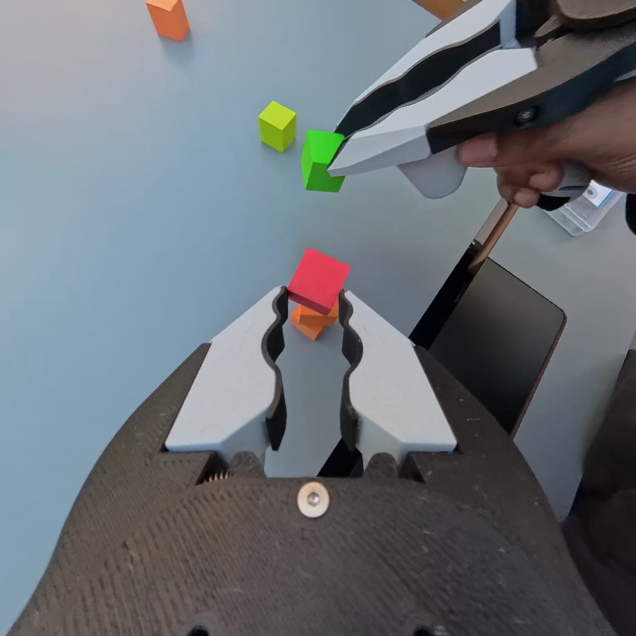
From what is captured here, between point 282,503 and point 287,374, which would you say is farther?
point 287,374

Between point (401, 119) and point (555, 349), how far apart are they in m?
0.248

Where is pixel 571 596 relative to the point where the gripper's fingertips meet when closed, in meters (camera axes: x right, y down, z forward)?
(0.040, 0.059, -0.110)

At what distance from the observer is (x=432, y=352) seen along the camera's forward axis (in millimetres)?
233

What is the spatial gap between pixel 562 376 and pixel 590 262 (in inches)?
5.22

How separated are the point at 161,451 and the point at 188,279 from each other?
18.7 cm

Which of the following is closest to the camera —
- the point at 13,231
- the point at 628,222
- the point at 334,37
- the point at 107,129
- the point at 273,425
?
the point at 273,425

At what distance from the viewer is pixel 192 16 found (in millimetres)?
301

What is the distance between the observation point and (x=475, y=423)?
69mm

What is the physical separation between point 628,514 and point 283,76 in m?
0.486

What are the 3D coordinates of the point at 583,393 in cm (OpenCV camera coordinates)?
(23.9, 6.8, 24.0)

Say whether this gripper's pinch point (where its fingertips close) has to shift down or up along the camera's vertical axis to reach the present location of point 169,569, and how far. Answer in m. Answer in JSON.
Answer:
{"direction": "down", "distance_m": 0.054}

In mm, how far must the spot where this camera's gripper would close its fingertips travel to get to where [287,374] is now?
88

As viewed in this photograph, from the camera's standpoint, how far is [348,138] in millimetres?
151

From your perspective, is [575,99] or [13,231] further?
[13,231]

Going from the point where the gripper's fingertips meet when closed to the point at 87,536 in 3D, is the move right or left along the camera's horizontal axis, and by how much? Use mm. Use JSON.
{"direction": "left", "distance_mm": 42}

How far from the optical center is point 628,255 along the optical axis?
0.942ft

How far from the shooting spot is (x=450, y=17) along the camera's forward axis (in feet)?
0.456

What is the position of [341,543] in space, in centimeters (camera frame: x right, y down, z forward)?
(0.4, 3.8, 4.5)

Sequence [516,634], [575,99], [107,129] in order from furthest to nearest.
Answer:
[107,129], [575,99], [516,634]

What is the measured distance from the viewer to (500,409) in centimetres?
22.6

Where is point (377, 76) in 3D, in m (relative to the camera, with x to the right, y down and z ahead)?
(0.070, -0.283, 0.313)

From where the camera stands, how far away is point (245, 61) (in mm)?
293

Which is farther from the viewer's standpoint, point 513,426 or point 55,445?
point 513,426

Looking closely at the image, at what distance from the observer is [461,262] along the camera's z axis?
0.882ft

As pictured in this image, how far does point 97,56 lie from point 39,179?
0.496 feet

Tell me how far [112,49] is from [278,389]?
1.342ft
